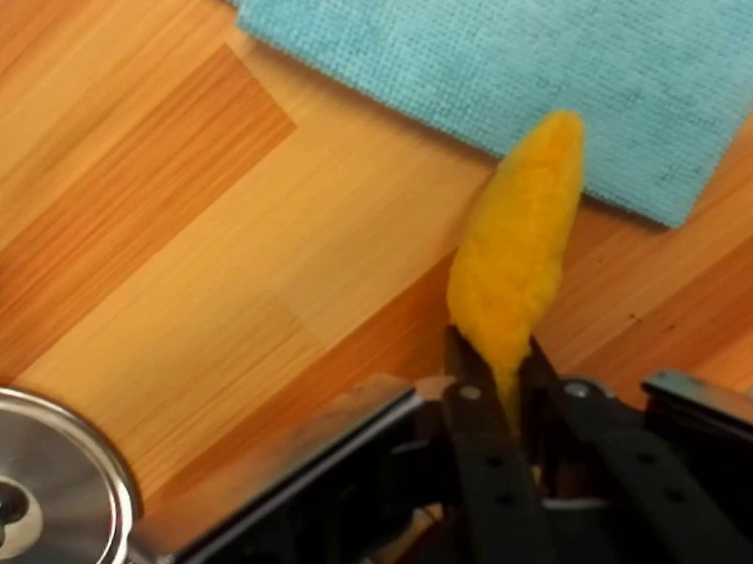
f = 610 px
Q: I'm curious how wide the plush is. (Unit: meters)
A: 0.029
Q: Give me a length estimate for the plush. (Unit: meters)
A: 0.065
